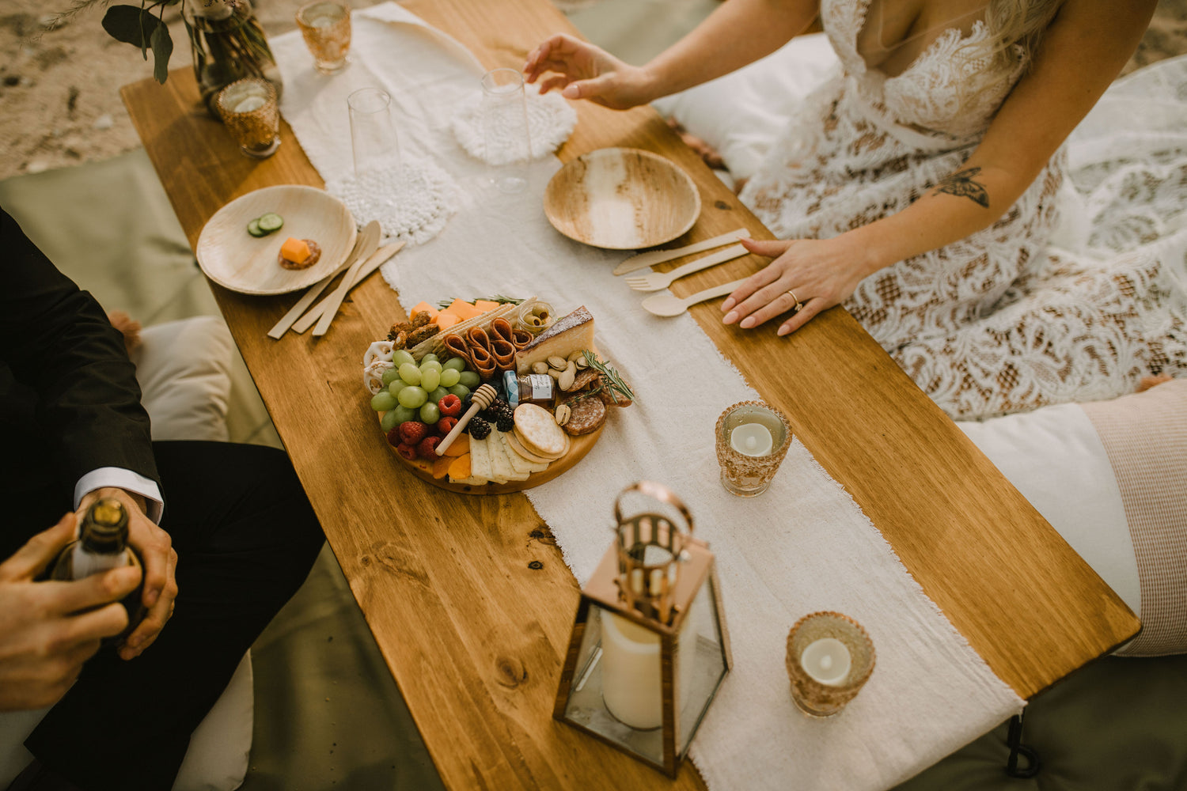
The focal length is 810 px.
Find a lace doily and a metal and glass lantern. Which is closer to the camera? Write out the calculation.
Lace doily: pixel (401, 199), depth ~ 105.4 cm
Metal and glass lantern: pixel (646, 637), depth ~ 60.3 cm
Comparison: 60.3 < 105.4
Answer: metal and glass lantern
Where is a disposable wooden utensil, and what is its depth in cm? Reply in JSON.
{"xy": [676, 251], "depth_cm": 98.2}
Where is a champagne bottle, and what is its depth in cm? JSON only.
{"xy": [104, 555], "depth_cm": 65.4}
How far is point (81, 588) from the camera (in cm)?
66.0
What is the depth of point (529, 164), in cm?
108.5
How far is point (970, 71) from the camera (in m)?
0.986
